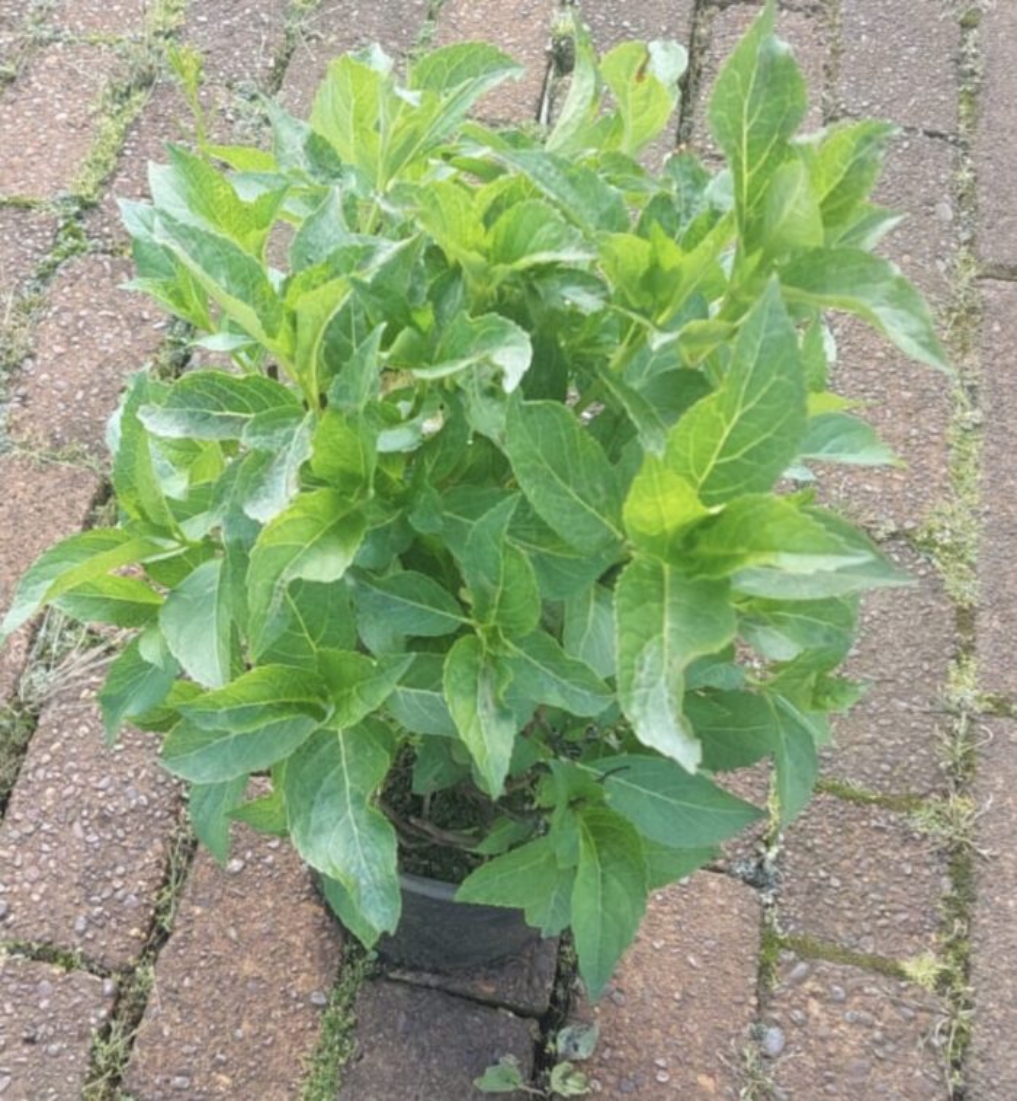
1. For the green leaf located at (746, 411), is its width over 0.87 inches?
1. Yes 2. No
1. Yes
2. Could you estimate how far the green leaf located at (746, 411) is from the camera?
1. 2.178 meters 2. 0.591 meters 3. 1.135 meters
3. 1.135 meters
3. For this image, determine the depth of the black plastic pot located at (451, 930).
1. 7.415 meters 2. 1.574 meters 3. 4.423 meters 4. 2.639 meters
2. 1.574 meters
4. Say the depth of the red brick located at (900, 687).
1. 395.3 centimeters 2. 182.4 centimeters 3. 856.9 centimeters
2. 182.4 centimeters
